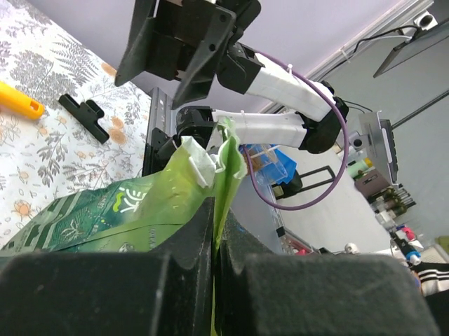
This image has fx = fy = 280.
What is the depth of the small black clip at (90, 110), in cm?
47.0
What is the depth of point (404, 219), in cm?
224.9
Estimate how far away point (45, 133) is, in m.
0.40
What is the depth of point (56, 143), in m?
0.41
